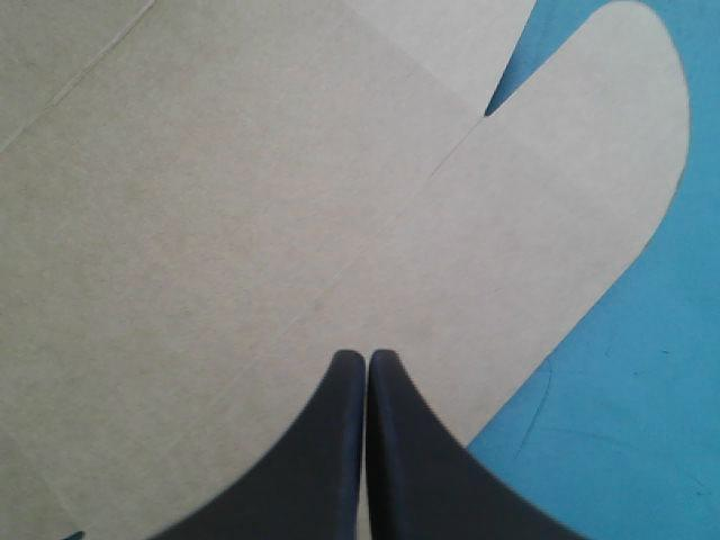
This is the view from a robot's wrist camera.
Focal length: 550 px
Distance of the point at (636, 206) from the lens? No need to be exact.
About 0.30 m from the camera.
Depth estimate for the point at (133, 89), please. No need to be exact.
Somewhere near 0.34 m.
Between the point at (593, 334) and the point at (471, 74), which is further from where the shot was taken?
My answer is the point at (471, 74).
